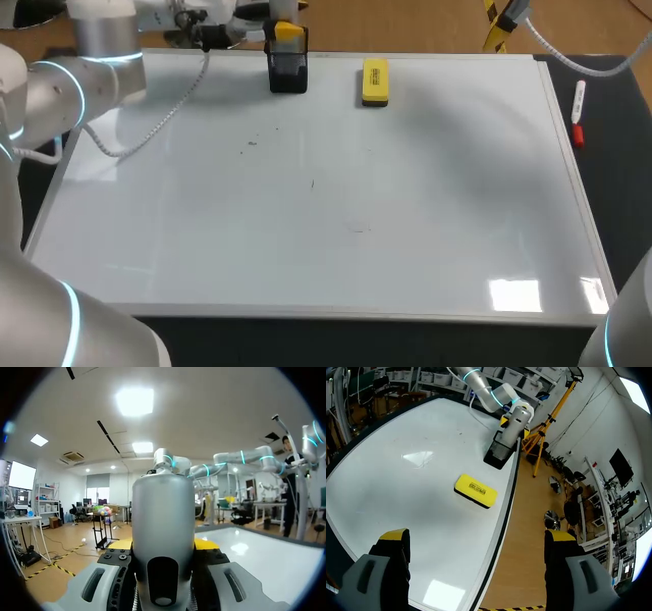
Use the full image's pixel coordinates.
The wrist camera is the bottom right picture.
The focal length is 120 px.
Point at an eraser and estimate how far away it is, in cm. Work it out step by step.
Position in the image: (475, 490)
Endpoints: (456, 480), (495, 501)
Size in pixels = sqrt((495 - 456)**2 + (501 - 480)**2) = 44 px
Physical size ~ 11.3 cm
Depth = focal length * physical size / size in pixels = 120 * 11.3 / 44 = 30.8 cm
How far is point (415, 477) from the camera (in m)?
0.297
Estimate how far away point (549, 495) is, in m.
1.644
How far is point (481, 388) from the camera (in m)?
0.401
